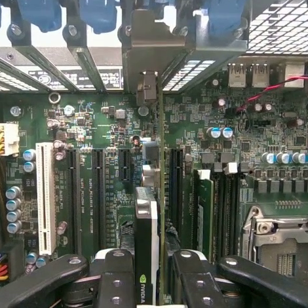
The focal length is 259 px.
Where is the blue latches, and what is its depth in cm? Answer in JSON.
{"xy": [40, 9], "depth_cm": 8.1}
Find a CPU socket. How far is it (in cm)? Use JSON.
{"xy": [286, 245], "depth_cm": 21.4}
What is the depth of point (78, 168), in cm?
20.4
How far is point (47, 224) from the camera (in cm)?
19.8
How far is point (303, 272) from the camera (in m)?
0.217
